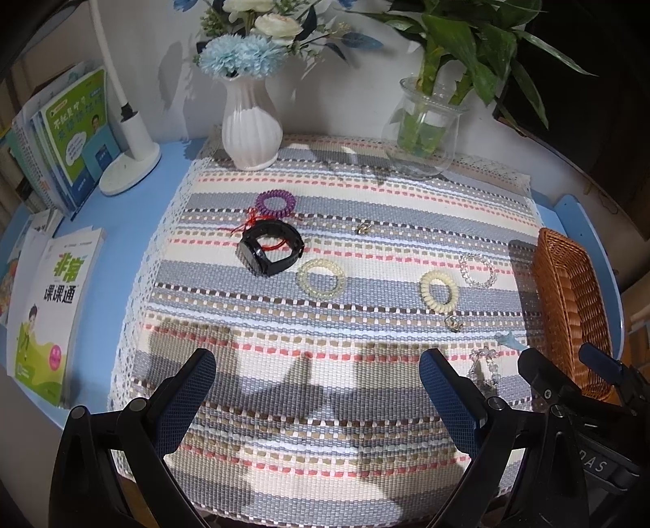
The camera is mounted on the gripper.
- How far away from the viewer does the white vase seen at 251,129 sit? Give it in centimetres. Round it.
= 30
- At what distance from the camera does the striped mat seen at 325,382 appear? Give it in centimetres. Round it.
= 23
- Would you say the spot at 329,181 or the spot at 291,435 is farther from the camera?
= spot at 329,181
- hey which is further back, the spot at 318,428 or the spot at 464,257
= spot at 464,257
- For the spot at 287,296 and the spot at 170,88, whose distance to the camera is larger?
= spot at 170,88
- is the spot at 382,68 closer than 50 cm to the camera
Return a boolean.
= true
- How far is the spot at 318,428 away from the striped mat seen at 325,382? Give it in centimetres. Round it.
= 5
